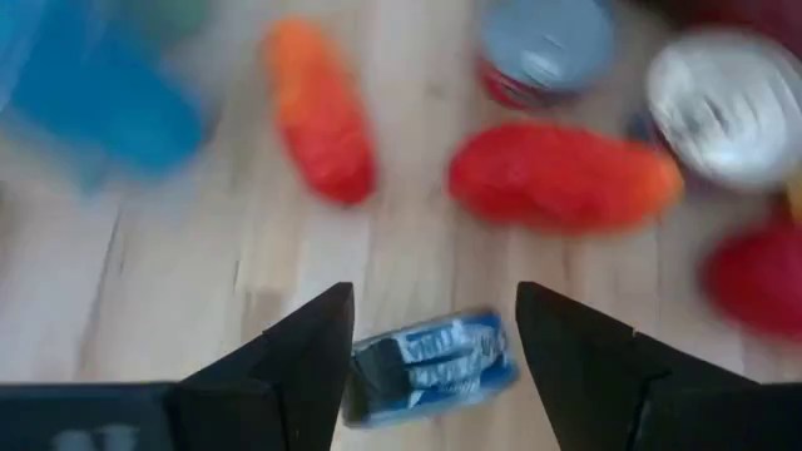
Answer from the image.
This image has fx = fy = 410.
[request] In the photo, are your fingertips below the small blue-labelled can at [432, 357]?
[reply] no
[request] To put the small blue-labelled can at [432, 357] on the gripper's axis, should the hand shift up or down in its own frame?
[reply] down
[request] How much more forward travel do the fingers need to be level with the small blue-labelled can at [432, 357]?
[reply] around 1.3 in
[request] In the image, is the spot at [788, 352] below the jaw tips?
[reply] yes
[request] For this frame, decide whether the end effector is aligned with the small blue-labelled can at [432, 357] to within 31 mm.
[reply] no
